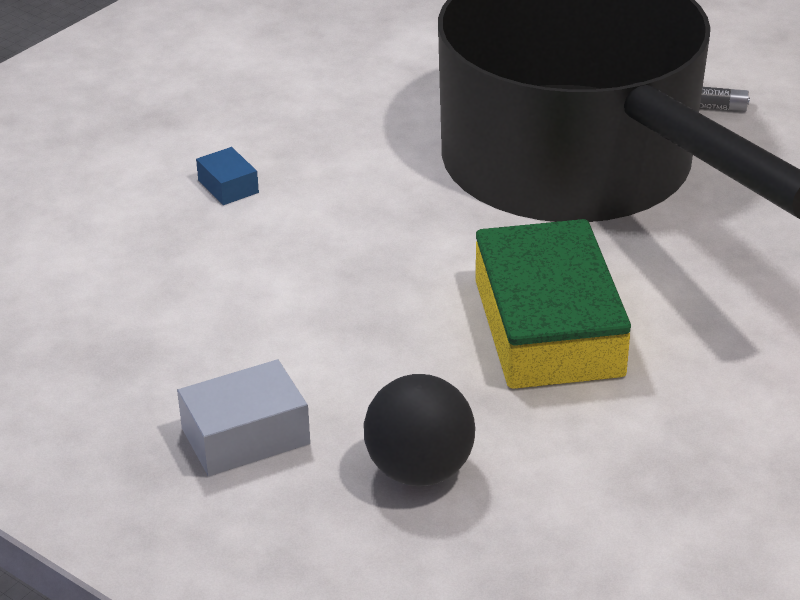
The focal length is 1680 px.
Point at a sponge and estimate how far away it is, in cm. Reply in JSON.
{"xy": [551, 304], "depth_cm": 91.6}
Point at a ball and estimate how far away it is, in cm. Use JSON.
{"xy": [419, 430], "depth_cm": 82.2}
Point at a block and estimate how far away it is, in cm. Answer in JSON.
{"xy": [244, 417], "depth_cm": 86.0}
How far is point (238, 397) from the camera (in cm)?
87.2
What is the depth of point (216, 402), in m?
0.869
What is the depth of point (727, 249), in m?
1.018
